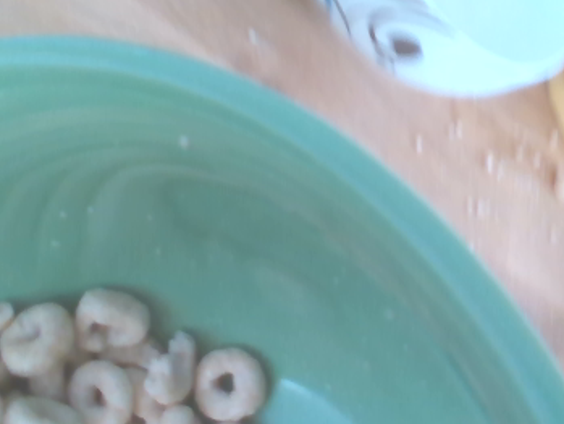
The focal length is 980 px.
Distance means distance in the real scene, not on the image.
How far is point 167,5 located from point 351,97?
0.090m

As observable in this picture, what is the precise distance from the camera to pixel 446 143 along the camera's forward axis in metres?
0.422

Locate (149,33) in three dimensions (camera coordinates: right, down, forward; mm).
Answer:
(-44, -60, 326)

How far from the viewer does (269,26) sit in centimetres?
36.5

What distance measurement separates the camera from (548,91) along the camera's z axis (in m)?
0.481

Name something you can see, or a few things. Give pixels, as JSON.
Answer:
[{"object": "green bowl", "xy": [273, 227]}, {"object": "cereal", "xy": [63, 421]}]

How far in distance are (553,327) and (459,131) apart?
0.099m

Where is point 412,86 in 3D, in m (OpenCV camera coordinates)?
(0.056, -0.053, 0.415)

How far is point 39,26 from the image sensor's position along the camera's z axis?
299 mm

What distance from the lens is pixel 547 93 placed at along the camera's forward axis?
480 millimetres

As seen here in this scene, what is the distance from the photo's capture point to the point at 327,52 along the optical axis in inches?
15.09

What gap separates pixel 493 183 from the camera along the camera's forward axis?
17.26 inches

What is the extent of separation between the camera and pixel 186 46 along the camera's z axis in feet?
1.102

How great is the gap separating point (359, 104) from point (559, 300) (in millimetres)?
144

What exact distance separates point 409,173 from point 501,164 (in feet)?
0.212
